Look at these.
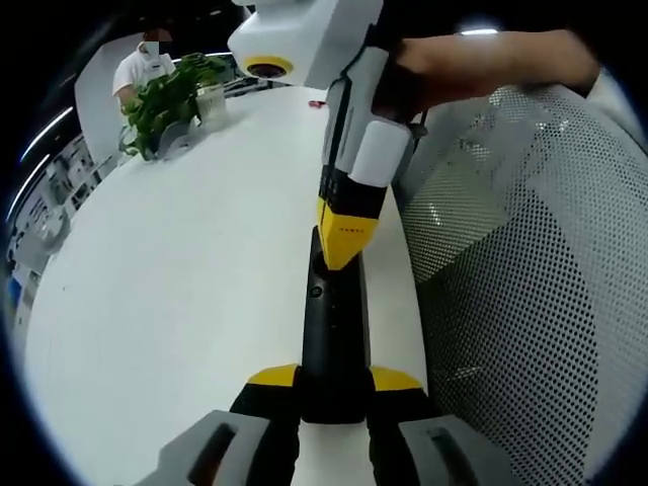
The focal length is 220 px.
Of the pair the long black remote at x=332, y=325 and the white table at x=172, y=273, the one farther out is the white table.
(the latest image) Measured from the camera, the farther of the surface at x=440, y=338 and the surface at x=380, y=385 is the surface at x=440, y=338.
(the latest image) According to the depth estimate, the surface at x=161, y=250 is 0.19 m from the camera.
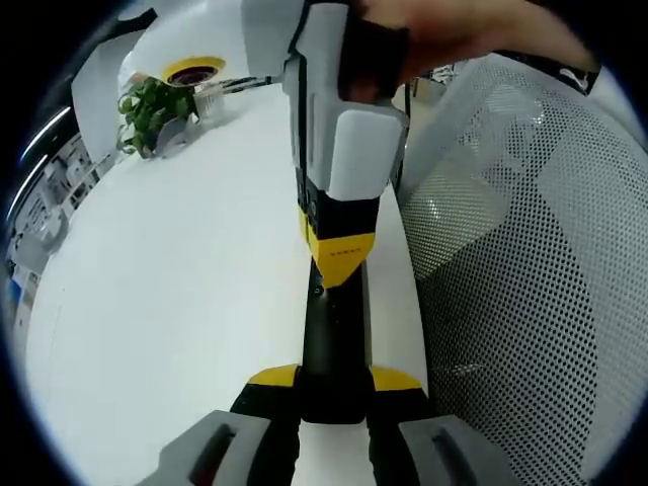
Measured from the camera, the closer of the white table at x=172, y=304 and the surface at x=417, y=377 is the surface at x=417, y=377.
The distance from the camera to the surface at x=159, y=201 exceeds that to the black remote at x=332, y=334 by 0.13 m.
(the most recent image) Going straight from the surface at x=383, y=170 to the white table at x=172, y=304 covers 0.19 m.
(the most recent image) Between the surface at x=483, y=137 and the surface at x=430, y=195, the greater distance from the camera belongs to the surface at x=430, y=195.
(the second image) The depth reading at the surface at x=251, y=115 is 0.47 m.
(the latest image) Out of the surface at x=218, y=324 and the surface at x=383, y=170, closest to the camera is the surface at x=383, y=170.
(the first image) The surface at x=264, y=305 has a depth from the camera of 0.15 m.
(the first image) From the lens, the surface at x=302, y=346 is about 0.14 m away.
